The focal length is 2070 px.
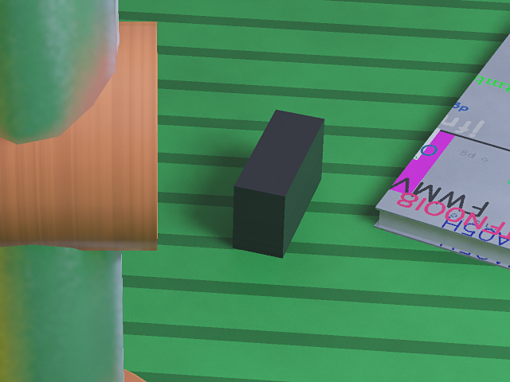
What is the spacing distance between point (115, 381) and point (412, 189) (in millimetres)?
242

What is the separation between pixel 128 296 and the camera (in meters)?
0.882

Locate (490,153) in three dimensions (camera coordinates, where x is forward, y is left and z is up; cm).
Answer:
(95.6, -10.9, 1.7)

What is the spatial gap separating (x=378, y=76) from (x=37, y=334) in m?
0.374

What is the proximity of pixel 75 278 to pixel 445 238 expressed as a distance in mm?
269

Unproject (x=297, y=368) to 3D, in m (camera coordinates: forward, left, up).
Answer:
(0.847, -0.017, -0.072)

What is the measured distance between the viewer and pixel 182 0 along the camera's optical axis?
3.550 feet

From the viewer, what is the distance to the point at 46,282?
0.683 meters

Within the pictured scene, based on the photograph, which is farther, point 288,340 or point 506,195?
point 506,195

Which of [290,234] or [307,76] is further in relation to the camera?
[307,76]

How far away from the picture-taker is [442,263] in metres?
0.906

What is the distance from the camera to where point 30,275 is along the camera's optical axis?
0.680m

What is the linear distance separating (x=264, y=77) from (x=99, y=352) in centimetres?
33.6

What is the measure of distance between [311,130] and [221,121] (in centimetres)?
7.7

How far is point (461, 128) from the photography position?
0.971 m

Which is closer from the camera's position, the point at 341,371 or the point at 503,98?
the point at 341,371

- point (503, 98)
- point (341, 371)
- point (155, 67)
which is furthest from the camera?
point (503, 98)

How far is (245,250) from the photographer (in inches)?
35.82

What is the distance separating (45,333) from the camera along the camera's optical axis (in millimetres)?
695

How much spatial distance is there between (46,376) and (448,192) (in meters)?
0.280

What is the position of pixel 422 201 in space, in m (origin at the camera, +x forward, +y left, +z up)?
(0.924, -0.075, -0.005)

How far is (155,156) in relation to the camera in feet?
2.123

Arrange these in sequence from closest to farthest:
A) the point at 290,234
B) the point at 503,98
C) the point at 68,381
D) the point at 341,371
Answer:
the point at 68,381 < the point at 341,371 < the point at 290,234 < the point at 503,98
